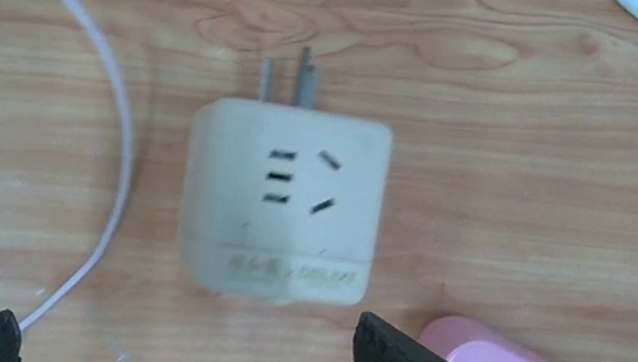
1. Report the depth value at the spot at pixel column 222, row 346.
24.2cm
2. From where this photo was taken, how far away is the spot at pixel column 290, row 361?
25.1cm
3. So is the spot at pixel column 177, row 103 further from the camera than 30cm, would you say? Reply YES or NO.
NO
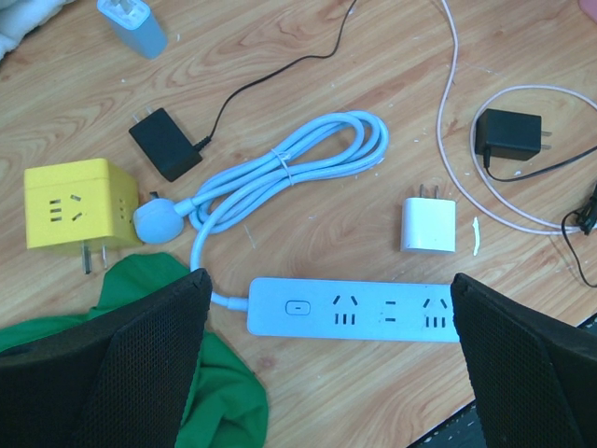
4. Report the depth value at the spot at pixel column 506, row 194.
34.5cm
5. From where this photo was taken, how far away is the spot at pixel column 189, row 66?
37.7cm
6. So is the spot at pixel column 144, row 197 further from the camera than 16cm, would you say? Reply YES or NO.
YES
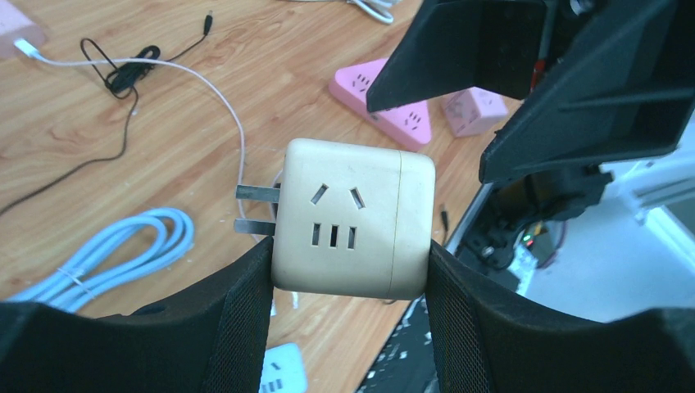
7. Report the depth value at the spot at pixel column 639, row 217.
67.5cm
8. From where this photo was taken, how far away is the spot at pixel column 167, row 345?
6.0cm
9. So is the spot at pixel column 174, row 132 further from the camera than 90cm, would you say? Reply YES or NO.
NO
